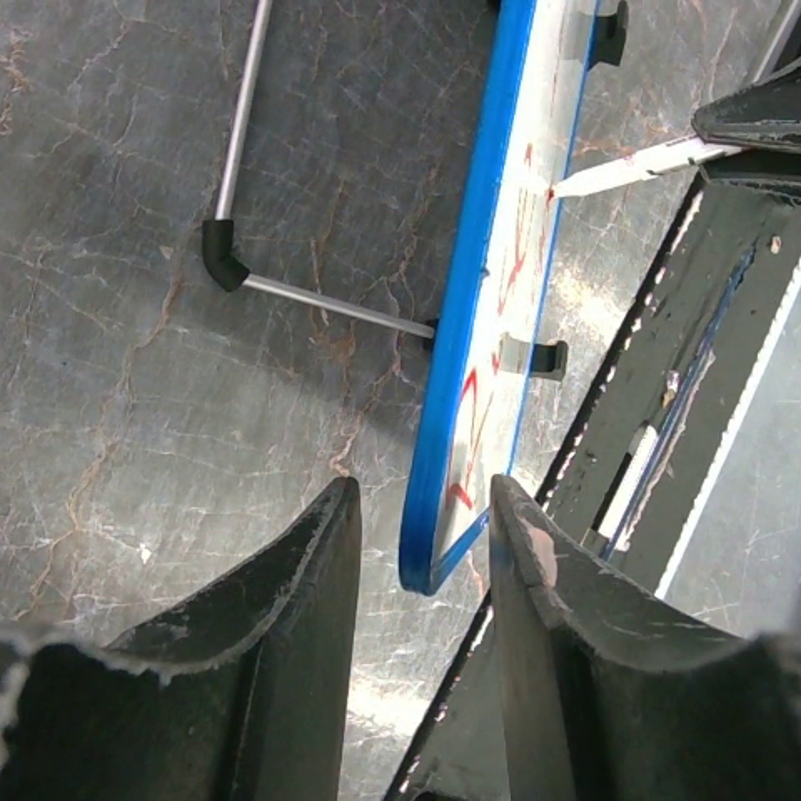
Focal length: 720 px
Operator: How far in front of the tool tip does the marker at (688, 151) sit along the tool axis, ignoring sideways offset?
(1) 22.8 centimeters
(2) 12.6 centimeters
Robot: 2
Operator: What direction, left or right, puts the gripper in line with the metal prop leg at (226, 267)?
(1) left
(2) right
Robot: 1
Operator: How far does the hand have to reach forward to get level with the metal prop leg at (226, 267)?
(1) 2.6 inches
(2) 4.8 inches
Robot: 2
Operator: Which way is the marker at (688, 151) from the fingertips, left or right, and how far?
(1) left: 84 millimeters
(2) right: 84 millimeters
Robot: 2
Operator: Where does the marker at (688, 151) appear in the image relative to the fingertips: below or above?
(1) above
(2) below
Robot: 1
